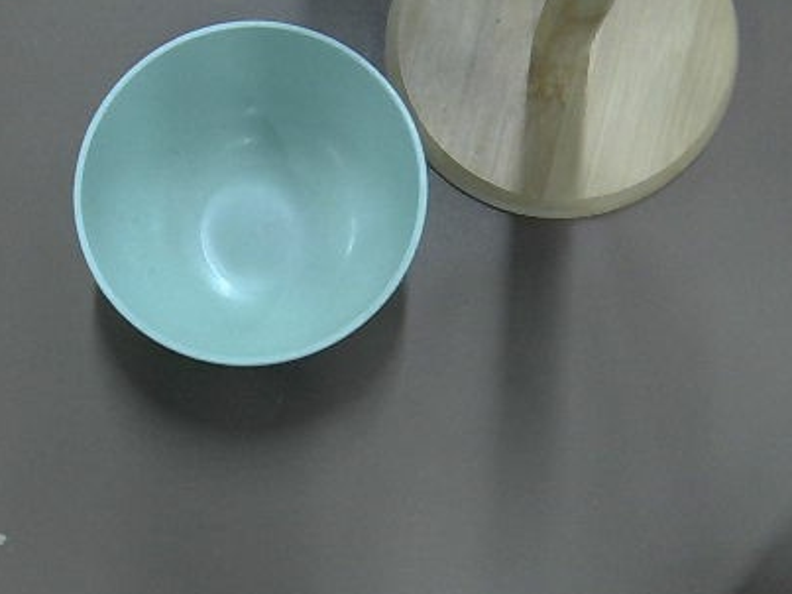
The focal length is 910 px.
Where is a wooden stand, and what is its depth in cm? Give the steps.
Pixel: (565, 59)
Opposite edges: (392, 73), (734, 73)
Size in pixels = 734 - 392 = 342 px
True size: about 14.6 cm
Depth = focal length * true size / size in pixels = 910 * 14.6 / 342 = 38.8 cm
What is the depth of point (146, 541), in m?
0.39
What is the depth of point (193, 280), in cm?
38.6
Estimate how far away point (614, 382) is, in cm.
38.6
